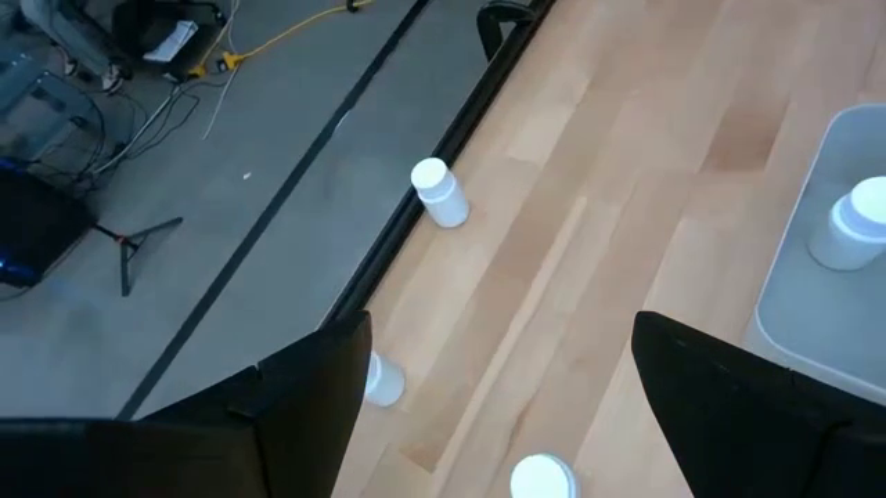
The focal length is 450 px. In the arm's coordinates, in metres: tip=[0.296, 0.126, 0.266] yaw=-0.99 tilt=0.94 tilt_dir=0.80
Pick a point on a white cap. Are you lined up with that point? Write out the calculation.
White cap: pixel (543, 477)
Spot straight below the gripper: (565, 467)
Offset right in the picture ≈ -0.011 m
Offset up in the picture ≈ -0.013 m
Picture right, in the arm's axes = (cos(yaw), sin(yaw)) = (cos(-0.99), sin(-0.99)) = (0.549, -0.836)
Picture up, in the arm's axes = (-sin(yaw), cos(yaw)) = (0.836, 0.549)
Move = offset right * picture right + offset up * picture up = -0.011 * (0.549, -0.836) + (-0.013) * (0.836, 0.549) = (-0.017, 0.002) m
Target = tip + move = (0.296, 0.126) + (-0.017, 0.002) = (0.279, 0.128) m
Length of the move = sqrt((-0.017)^2 + 0.002^2) = 0.017 m
Lined up (within 0.02 m)? 0.017 < 0.02, so yes
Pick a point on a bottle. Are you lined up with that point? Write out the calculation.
Bottle: pixel (435, 181)
Spot straight below the gripper: (565, 467)
Offset right in the picture ≈ -0.082 m
Offset up in the picture ≈ 0.237 m
Picture right, in the arm's axes = (cos(yaw), sin(yaw)) = (cos(-0.99), sin(-0.99)) = (0.549, -0.836)
Picture up, in the arm's axes = (-sin(yaw), cos(yaw)) = (0.836, 0.549)
Move = offset right * picture right + offset up * picture up = -0.082 * (0.549, -0.836) + 0.237 * (0.836, 0.549) = (0.153, 0.199) m
Target = tip + move = (0.296, 0.126) + (0.153, 0.199) = (0.449, 0.325) m
Length of the move = sqrt(0.153^2 + 0.199^2) = 0.251 m
Lined up (within 0.02 m)? 0.251 >= 0.02, so no
